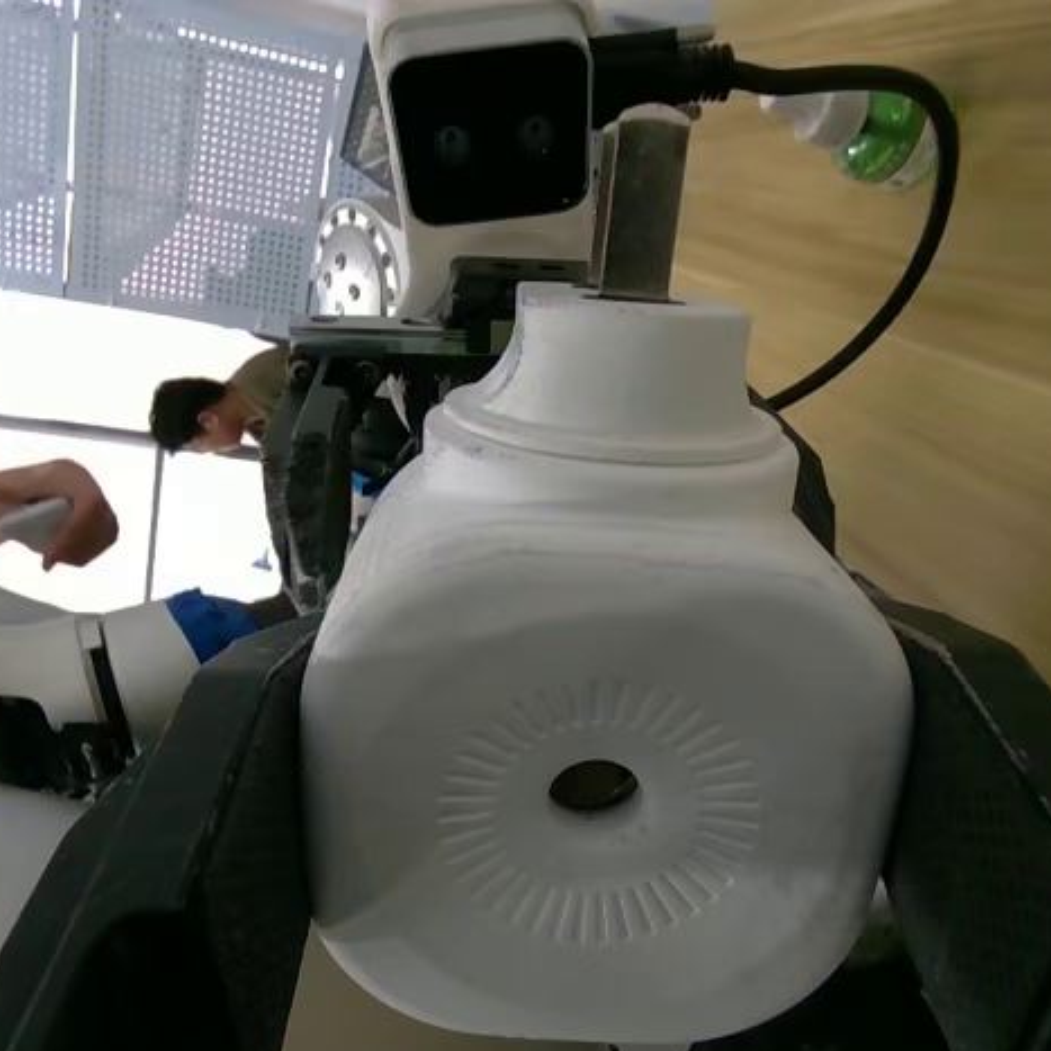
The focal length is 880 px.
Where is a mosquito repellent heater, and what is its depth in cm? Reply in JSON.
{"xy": [597, 766], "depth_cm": 8.5}
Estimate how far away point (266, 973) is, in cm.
7.1
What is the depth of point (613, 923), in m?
0.087
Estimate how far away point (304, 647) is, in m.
0.087
